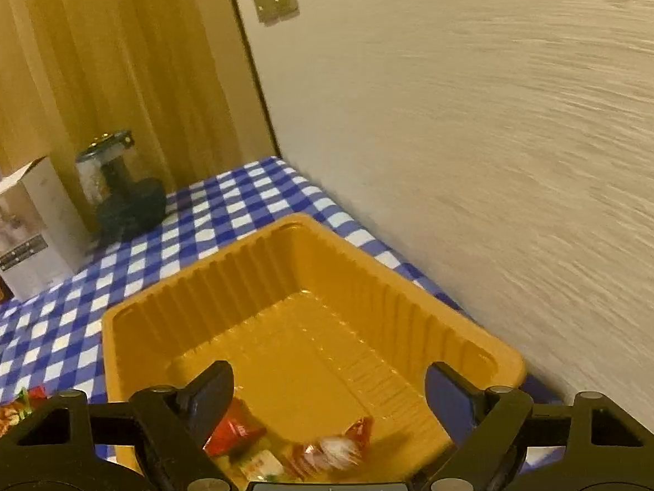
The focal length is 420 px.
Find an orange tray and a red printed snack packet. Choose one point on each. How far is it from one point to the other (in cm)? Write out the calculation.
Orange tray: pixel (325, 337), depth ≈ 33.9 cm
Red printed snack packet: pixel (239, 427), depth ≈ 24.8 cm
Difference in the image plane ≈ 7.1 cm
Depth difference = 33.9 − 24.8 = 9.1 cm
Distance = √(difference in the image plane² + depth difference²) = √(7.1² + 9.1²) = 11.5 cm
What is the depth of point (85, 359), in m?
0.396
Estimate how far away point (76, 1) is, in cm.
49.1
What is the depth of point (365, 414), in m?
0.267
